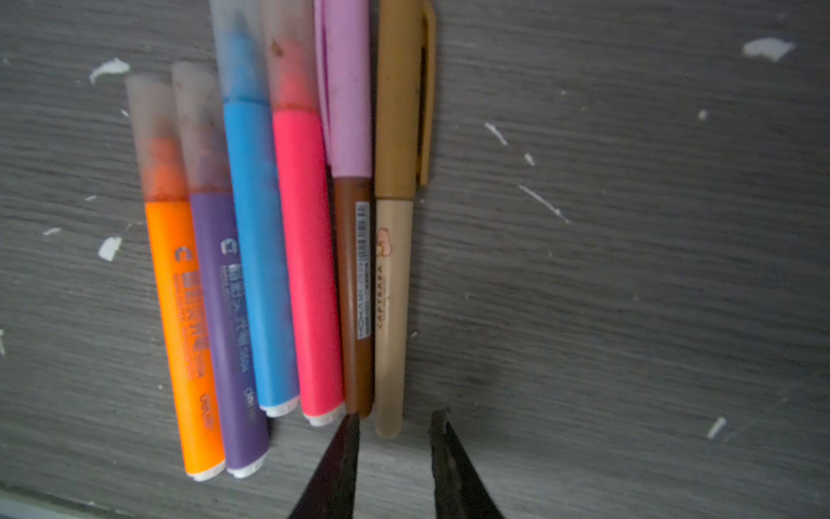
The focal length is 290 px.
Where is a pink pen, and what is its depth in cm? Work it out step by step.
Pixel: (309, 228)
Endpoints: (283, 213), (329, 209)
Size in the image = √((329 - 283)² + (213 - 209)²) = 46 px
Real size ≈ 1.4 cm
Depth = focal length · real size / size in the image = 290 · 1.4 / 46 = 8.8 cm
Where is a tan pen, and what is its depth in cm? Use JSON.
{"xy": [407, 17], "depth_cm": 8.3}
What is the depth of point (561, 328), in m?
0.103
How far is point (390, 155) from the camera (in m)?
0.088
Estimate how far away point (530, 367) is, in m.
0.106
